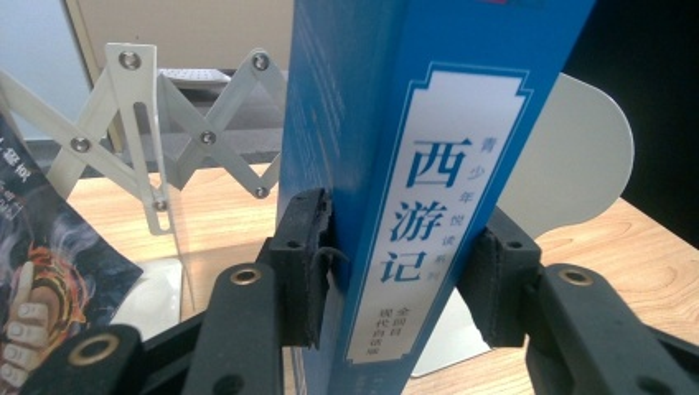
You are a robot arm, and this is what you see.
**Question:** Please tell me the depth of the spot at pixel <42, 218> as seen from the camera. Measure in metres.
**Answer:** 0.187 metres.

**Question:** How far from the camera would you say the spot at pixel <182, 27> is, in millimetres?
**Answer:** 1183 millimetres.

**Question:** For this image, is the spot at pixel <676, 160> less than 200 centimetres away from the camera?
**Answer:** Yes.

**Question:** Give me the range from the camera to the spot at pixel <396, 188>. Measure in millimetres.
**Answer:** 65 millimetres.

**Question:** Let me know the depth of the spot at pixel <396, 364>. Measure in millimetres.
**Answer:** 104 millimetres.

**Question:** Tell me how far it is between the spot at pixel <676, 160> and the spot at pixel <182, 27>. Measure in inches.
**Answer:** 59.2 inches.

